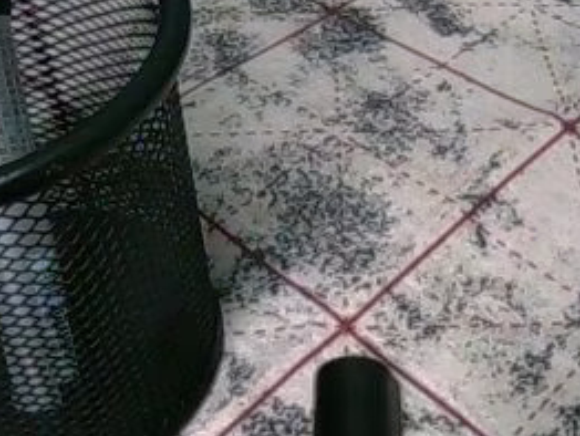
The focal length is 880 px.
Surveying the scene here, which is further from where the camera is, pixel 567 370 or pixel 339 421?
pixel 567 370

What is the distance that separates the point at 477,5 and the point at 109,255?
0.679 feet

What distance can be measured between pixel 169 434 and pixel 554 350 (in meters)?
0.097

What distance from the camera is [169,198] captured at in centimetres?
16.9

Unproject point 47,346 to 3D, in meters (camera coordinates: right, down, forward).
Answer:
(-0.045, 0.024, 0.161)

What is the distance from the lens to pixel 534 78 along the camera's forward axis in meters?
0.288

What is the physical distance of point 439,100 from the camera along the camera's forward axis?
0.281 m

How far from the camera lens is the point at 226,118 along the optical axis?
0.915ft

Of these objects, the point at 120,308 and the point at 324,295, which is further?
the point at 324,295

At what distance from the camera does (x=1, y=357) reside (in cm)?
15.9

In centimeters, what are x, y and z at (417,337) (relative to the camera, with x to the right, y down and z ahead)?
(3.3, 3.1, 22.1)

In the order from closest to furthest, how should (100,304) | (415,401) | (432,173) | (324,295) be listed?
(100,304) < (415,401) < (324,295) < (432,173)

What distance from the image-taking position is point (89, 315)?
0.527 feet

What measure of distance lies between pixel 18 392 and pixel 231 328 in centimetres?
6.8

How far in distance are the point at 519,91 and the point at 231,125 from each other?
9.3 cm

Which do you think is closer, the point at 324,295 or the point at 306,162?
the point at 324,295

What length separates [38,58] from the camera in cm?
20.4

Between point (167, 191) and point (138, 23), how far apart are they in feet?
0.128

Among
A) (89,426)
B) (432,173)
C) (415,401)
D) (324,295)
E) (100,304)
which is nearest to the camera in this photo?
(100,304)

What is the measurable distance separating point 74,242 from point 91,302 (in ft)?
0.053

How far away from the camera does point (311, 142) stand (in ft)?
0.886

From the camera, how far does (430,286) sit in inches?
9.12

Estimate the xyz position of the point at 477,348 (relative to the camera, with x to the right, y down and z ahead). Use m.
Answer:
(0.047, 0.033, 0.218)
